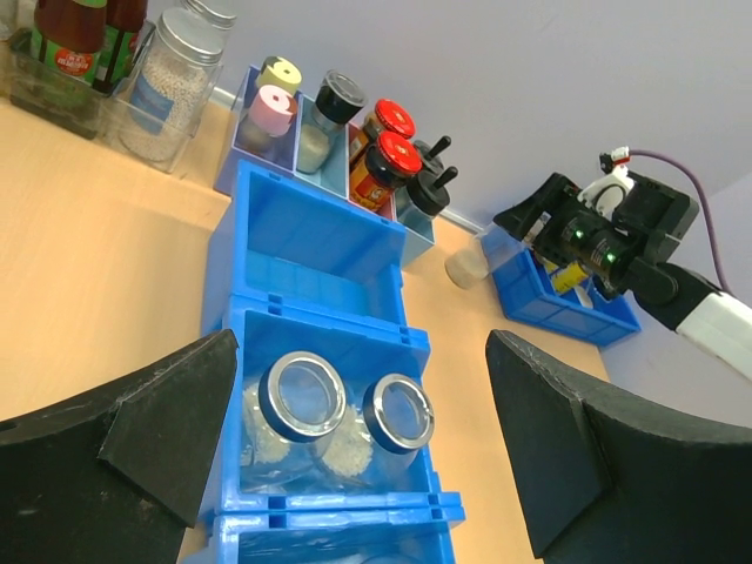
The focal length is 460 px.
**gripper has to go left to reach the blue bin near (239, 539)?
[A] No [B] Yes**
[B] Yes

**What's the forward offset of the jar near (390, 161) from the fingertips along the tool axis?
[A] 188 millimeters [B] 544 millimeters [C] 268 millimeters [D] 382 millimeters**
[D] 382 millimeters

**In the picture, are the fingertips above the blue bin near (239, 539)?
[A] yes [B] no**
[A] yes

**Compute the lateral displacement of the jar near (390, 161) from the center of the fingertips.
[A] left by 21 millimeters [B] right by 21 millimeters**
[B] right by 21 millimeters

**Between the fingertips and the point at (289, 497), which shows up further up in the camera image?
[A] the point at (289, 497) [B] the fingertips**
[B] the fingertips

